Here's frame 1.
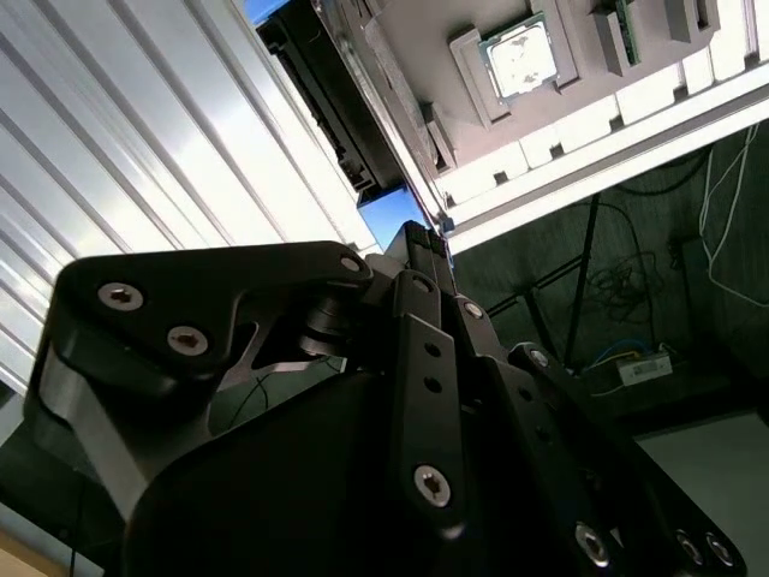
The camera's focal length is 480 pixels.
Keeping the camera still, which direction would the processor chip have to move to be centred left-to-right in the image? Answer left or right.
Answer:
Left
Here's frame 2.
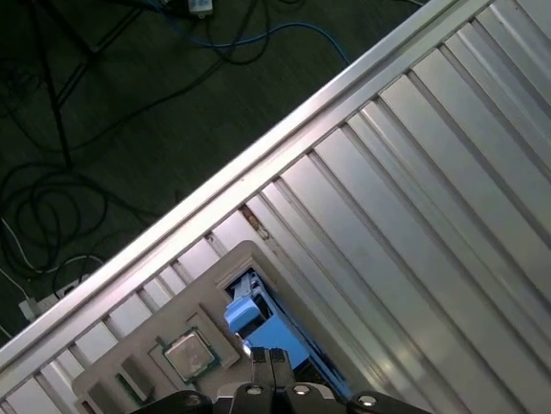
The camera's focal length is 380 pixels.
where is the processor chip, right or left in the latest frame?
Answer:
Left
